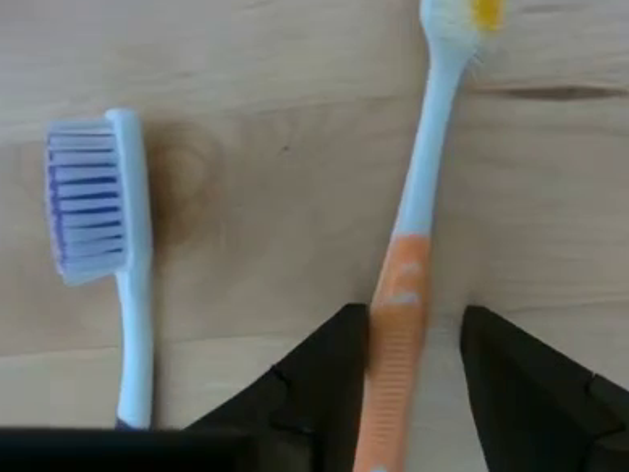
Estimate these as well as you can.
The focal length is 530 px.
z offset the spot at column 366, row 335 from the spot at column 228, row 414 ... 1.3 in.
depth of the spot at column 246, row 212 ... 4.0 in.
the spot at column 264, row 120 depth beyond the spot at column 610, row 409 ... 1.4 in.
